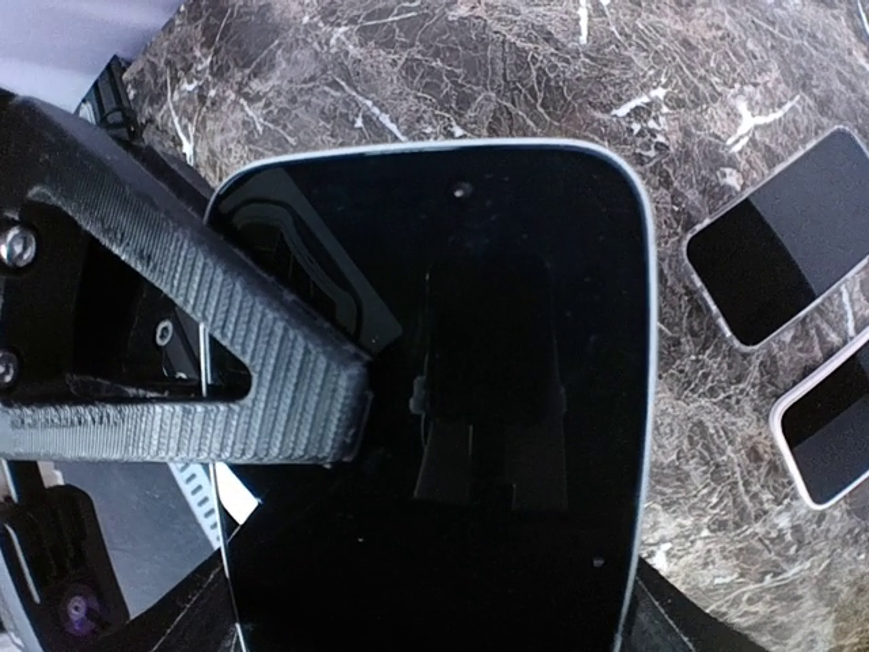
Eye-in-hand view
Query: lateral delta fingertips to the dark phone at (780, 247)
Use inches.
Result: 7.6 in to the right.
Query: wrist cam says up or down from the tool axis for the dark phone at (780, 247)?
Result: Up.
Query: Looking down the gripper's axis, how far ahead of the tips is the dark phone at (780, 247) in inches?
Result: Approximately 5.4 in.
